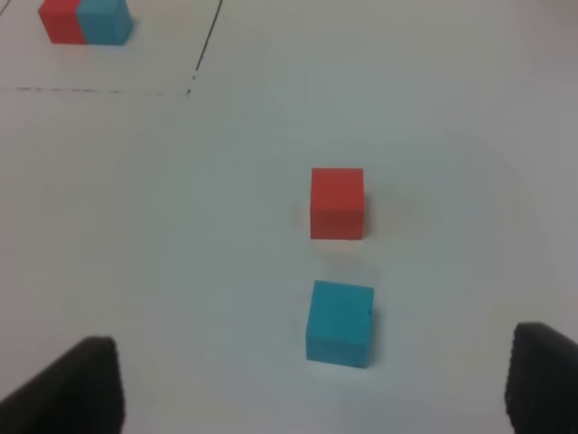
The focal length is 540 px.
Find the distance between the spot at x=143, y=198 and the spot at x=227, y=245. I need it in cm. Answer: 8.8 centimeters
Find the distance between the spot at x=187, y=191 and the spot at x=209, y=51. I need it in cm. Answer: 19.4 centimeters
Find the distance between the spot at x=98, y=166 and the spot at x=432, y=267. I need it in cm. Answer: 29.2 centimeters
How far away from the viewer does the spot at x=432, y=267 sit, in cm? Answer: 40.0 centimeters
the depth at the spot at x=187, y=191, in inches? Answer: 17.9 inches
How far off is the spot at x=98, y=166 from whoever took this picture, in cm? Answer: 47.5 centimeters
